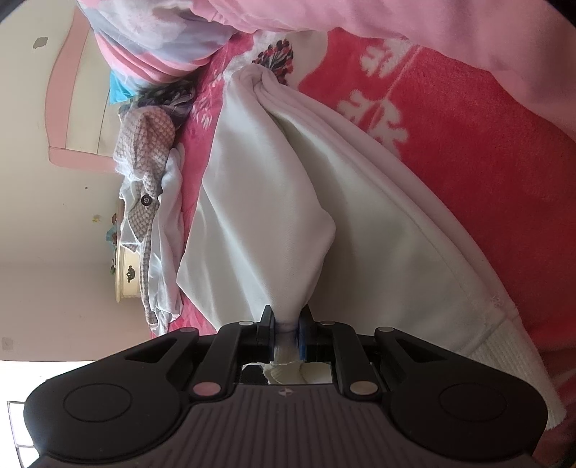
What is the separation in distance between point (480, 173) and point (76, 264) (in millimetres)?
2203

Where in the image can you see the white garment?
(273,201)

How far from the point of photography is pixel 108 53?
1.023 feet

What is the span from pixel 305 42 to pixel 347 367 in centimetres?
27.3

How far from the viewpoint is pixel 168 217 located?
1.529ft

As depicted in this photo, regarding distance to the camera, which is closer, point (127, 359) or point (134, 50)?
point (127, 359)

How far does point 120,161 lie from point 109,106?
2.588 ft

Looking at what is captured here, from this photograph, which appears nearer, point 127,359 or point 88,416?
point 88,416

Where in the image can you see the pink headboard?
(68, 90)

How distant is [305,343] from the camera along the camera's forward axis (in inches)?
3.63

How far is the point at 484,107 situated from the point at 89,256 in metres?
2.168

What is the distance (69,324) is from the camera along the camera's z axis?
1254 millimetres

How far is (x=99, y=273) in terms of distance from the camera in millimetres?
1617

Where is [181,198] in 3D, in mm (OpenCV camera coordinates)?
(-200, -88, 483)

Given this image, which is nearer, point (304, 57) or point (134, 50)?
point (304, 57)

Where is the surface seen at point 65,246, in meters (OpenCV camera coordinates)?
(-1.549, 0.005, 1.422)

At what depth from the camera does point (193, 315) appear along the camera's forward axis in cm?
44.5

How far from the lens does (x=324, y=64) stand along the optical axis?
19.2 cm

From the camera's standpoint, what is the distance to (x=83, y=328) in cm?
129.9
